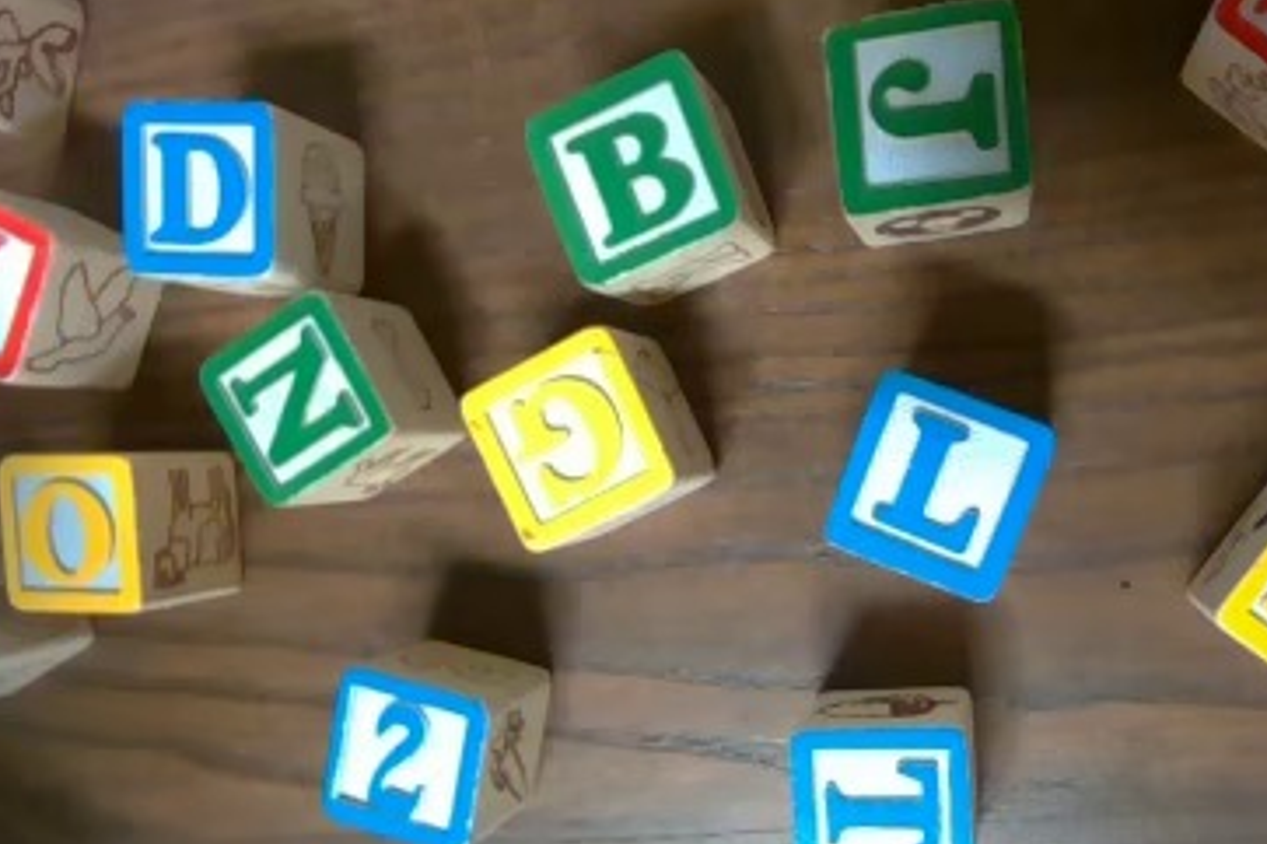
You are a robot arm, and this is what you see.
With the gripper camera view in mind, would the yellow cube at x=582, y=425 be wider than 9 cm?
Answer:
no
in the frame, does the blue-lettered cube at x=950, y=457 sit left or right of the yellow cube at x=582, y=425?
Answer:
right
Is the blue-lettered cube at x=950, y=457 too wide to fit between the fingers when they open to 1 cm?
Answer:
yes
